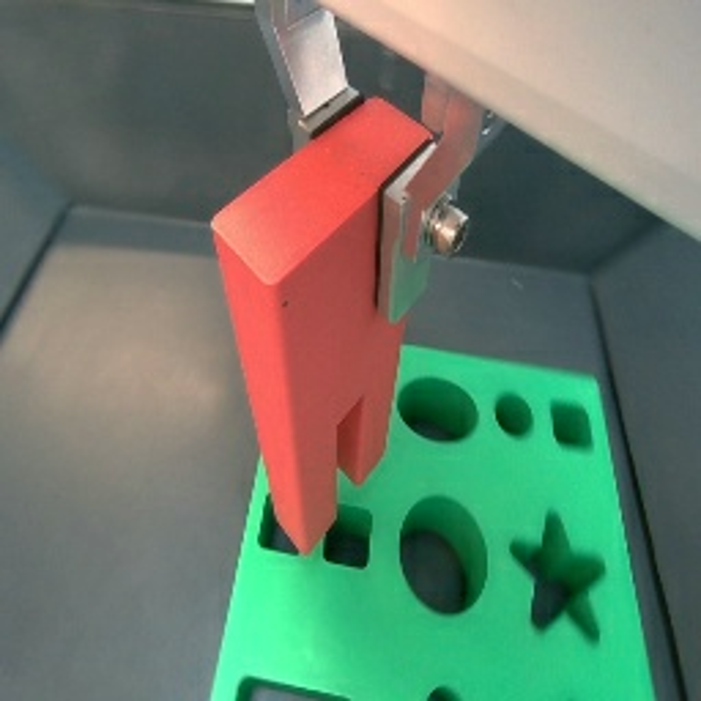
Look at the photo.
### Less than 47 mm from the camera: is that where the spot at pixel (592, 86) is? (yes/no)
No

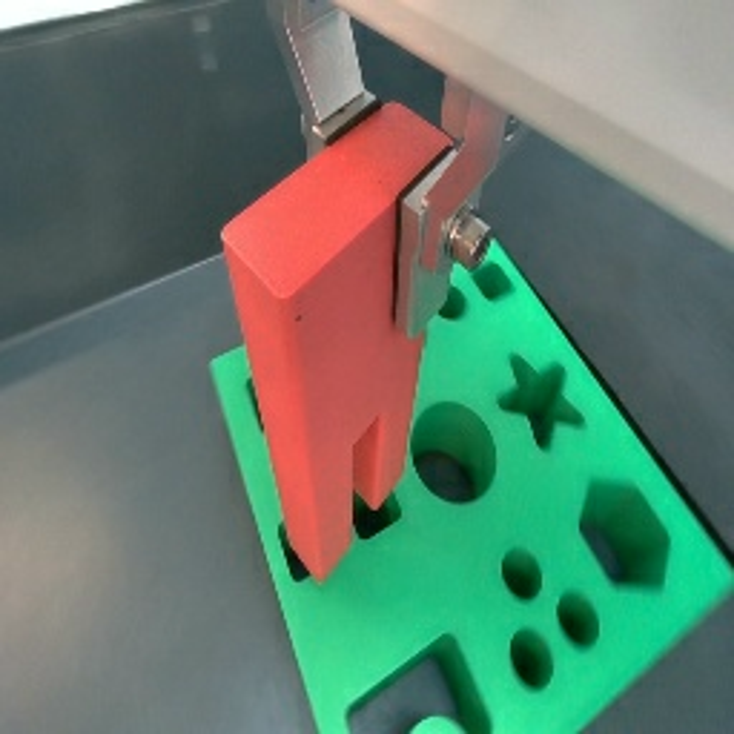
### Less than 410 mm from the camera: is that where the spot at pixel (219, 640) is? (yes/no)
Yes

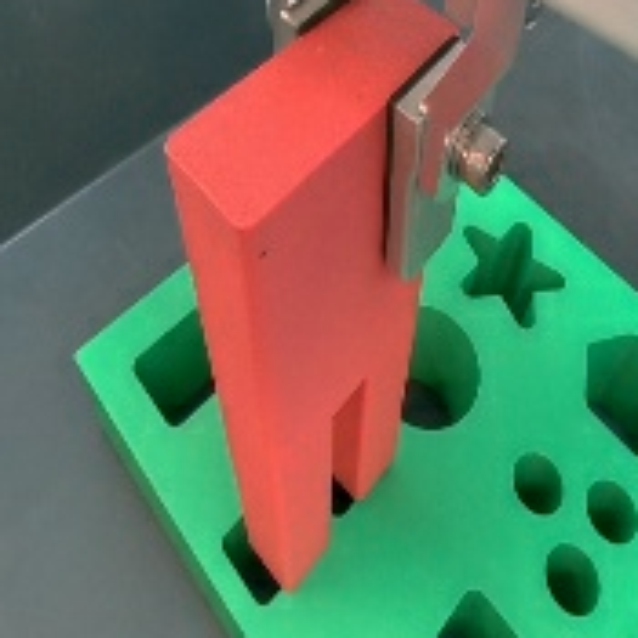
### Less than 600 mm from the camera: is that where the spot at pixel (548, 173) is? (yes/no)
Yes

